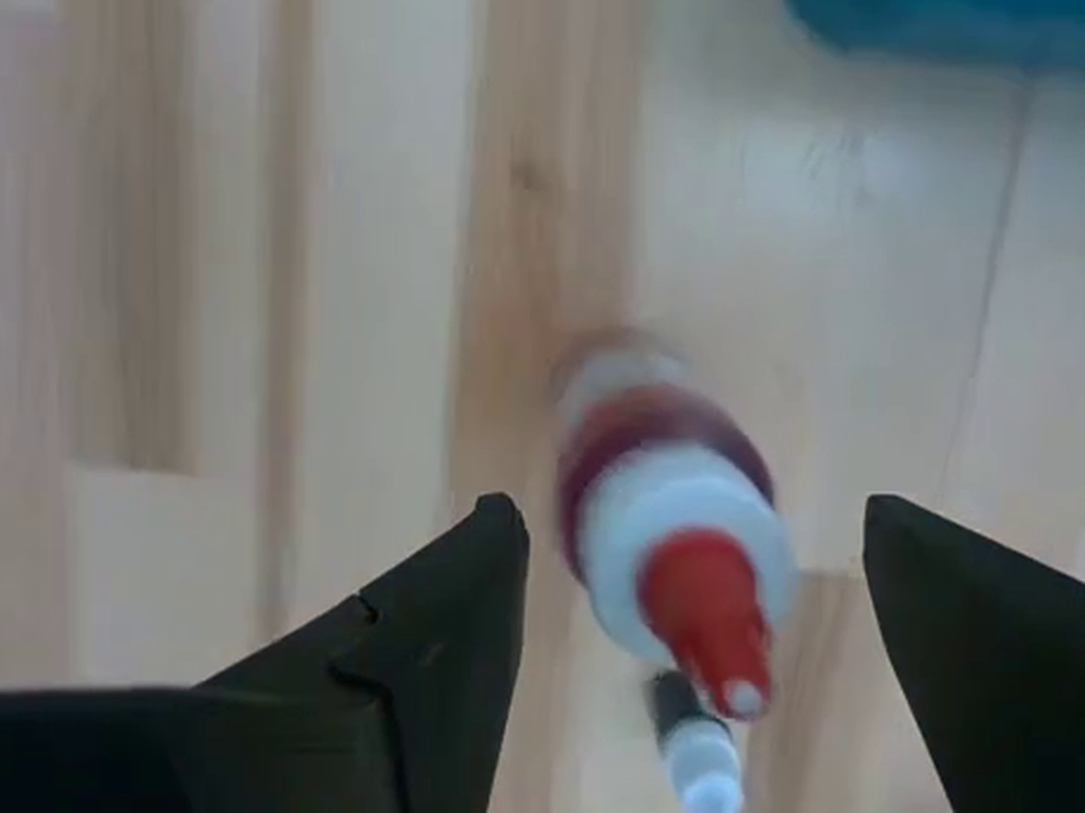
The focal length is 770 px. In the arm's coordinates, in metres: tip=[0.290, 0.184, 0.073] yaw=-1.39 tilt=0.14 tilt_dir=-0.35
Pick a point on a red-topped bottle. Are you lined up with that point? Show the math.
Red-topped bottle: at (670, 518)
Going straight down, the gripper lands at: (697, 521)
Gap right in the picture ~ -0.006 m
Gap up in the picture ~ 0.006 m
Picture right, in the arm's axes = (cos(yaw), sin(yaw)) = (cos(-1.39), sin(-1.39)) = (0.180, -0.984)
Picture up, in the arm's axes = (-sin(yaw), cos(yaw)) = (0.984, 0.180)
Move = gap right * picture right + gap up * picture up = -0.006 * (0.180, -0.984) + 0.006 * (0.984, 0.180) = (0.005, 0.007) m
New position = tip + move = (0.290, 0.184) + (0.005, 0.007) = (0.295, 0.191) m
Length of the move = sqrt(0.005**2 + 0.007**2) = 0.009 m
Lined up (within 0.02 m)? 0.009 < 0.02, so yes
